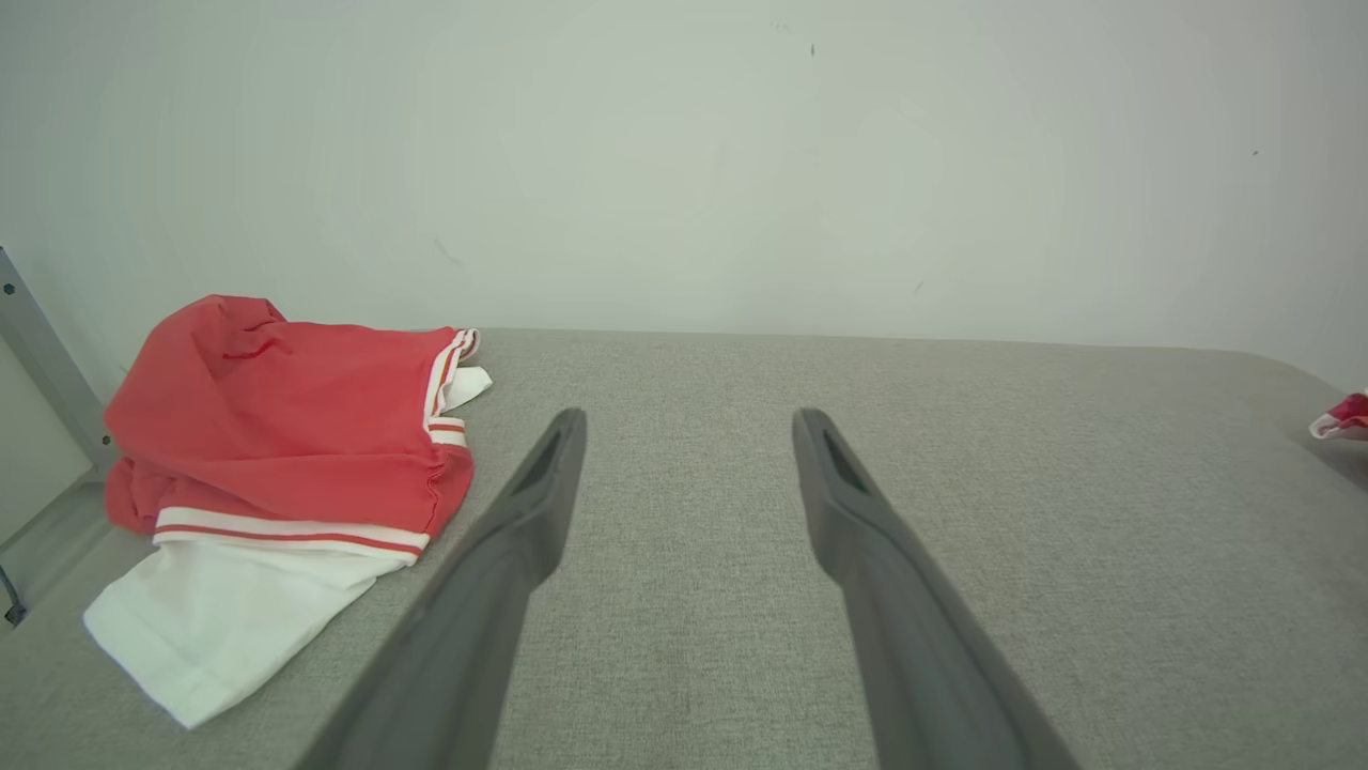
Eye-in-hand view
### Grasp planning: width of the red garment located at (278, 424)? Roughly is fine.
8 inches

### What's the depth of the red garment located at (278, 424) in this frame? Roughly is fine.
11 inches

